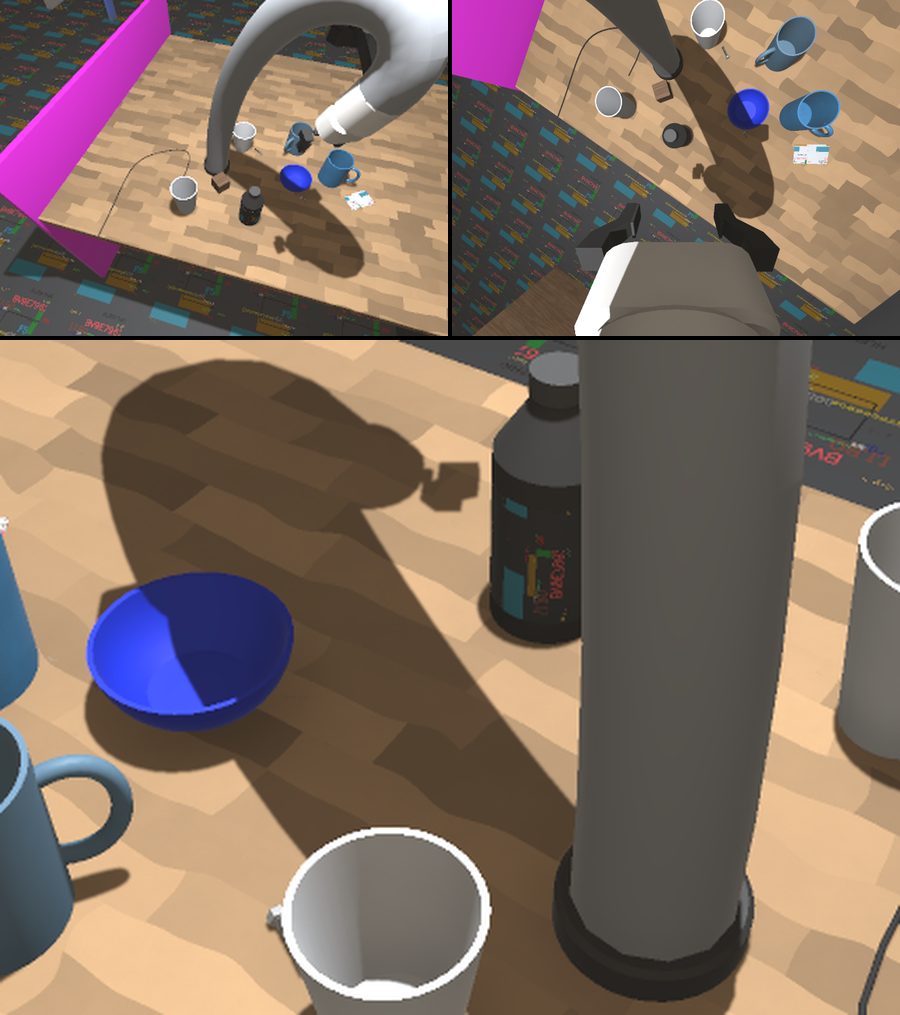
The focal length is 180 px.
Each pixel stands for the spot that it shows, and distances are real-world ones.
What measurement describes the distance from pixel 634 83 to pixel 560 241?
164.0 cm

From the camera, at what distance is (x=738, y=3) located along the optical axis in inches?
18.61

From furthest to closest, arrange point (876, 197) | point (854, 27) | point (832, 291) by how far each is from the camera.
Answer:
1. point (832, 291)
2. point (876, 197)
3. point (854, 27)

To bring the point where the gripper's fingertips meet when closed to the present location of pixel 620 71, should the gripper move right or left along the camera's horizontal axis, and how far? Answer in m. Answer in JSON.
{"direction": "left", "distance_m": 0.176}

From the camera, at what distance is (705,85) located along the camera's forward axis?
1.711 ft

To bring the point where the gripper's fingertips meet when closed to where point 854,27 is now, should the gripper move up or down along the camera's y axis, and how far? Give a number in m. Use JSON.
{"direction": "up", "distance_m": 0.384}

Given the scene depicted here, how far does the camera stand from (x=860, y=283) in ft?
1.73

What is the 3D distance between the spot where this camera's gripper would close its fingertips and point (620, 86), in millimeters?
537

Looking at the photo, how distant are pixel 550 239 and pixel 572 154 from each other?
82.5 centimetres

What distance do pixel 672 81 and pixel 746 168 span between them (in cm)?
34.9

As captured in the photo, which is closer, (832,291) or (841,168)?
(841,168)

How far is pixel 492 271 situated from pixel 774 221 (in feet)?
8.76

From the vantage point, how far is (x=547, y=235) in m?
1.59

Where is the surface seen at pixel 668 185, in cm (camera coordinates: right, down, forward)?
(-2.7, 5.8, 59.5)

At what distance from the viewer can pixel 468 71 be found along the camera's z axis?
20.44 inches

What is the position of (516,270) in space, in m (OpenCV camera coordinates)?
(-1.567, 1.009, 1.741)

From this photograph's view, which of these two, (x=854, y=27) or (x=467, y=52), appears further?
(x=467, y=52)

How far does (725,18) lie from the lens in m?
0.48

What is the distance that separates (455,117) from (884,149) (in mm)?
2775

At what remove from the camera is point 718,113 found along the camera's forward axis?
52.7 centimetres

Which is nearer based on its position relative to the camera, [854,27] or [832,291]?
[854,27]

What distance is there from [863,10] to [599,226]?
1735 millimetres

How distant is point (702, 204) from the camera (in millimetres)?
583

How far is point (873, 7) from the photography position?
42.1cm

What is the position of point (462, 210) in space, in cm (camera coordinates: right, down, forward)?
(-211.8, 42.6, 175.3)

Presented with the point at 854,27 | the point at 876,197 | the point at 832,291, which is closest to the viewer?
the point at 854,27

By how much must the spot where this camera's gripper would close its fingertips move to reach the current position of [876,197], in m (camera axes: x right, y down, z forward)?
(0.547, 0.041, 0.317)
